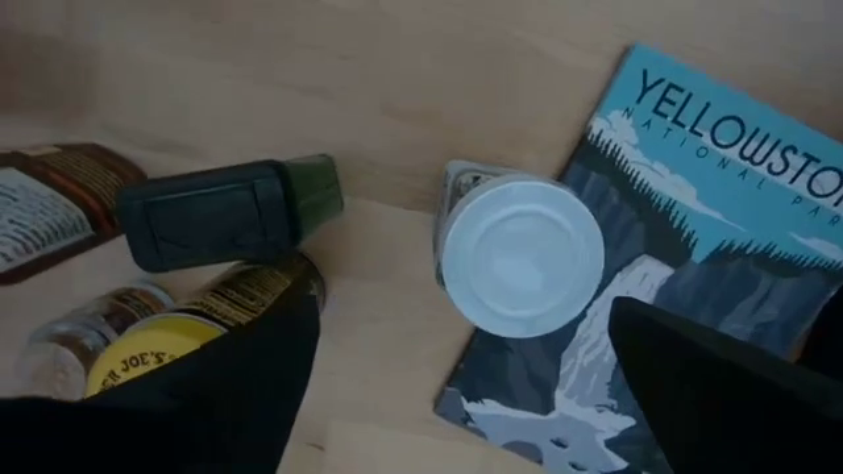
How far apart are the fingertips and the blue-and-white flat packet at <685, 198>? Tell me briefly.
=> My estimate: 0.173 m.
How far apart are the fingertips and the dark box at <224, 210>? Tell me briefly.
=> My estimate: 0.086 m.
